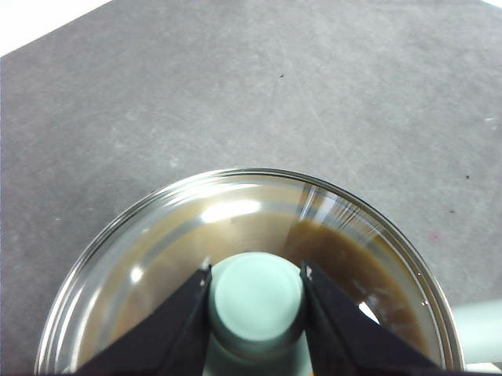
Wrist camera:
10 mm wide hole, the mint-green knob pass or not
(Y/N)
N.
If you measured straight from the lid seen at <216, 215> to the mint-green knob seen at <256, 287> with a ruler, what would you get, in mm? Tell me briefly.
69 mm or so.
